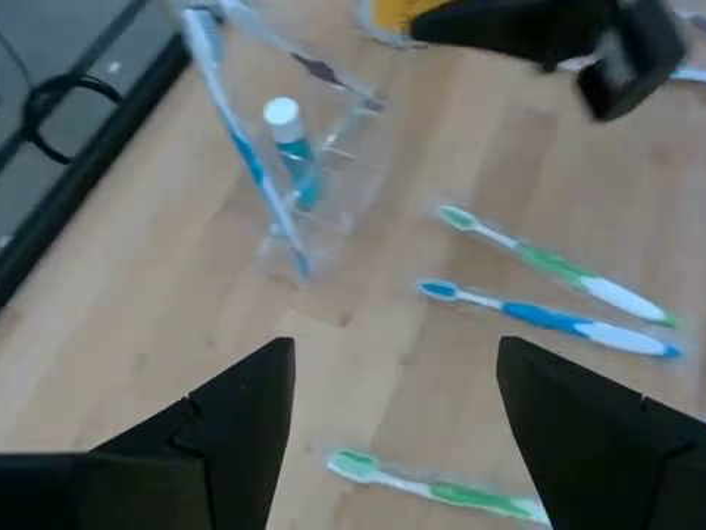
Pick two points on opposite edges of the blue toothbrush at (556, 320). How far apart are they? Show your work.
Real size ≈ 18.0 cm
Edge pixels: (418, 282), (678, 354)
Size in the image = √((678 − 418)² + (354 − 282)²) = 270 px
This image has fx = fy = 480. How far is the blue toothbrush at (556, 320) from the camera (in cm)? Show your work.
Distance = focal length × real size / size in the image = 480 × 18.0 / 270 = 32.0 cm
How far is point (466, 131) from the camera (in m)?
0.41
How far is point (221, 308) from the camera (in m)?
0.35
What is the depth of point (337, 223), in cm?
37.9
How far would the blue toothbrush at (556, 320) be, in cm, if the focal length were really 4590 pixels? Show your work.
Distance = focal length × real size / size in the image = 4590 × 18.0 / 270 = 306.0 cm
